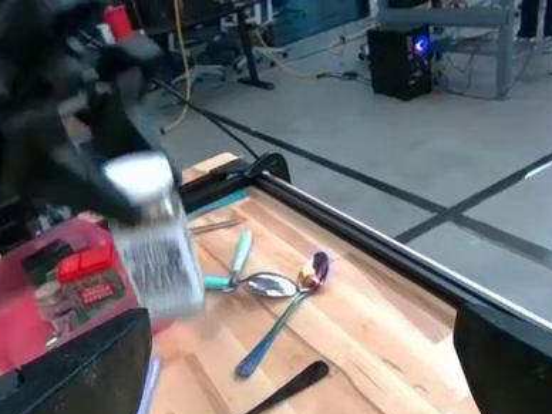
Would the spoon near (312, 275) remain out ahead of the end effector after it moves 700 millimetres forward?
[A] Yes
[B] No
[B] No
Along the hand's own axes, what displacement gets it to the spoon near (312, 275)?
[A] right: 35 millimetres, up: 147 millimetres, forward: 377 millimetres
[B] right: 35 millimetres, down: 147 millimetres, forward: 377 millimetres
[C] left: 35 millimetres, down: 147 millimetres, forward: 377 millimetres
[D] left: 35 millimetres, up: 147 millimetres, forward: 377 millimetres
[B] right: 35 millimetres, down: 147 millimetres, forward: 377 millimetres
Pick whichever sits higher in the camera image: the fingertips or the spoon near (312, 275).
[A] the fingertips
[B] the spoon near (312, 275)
[B] the spoon near (312, 275)
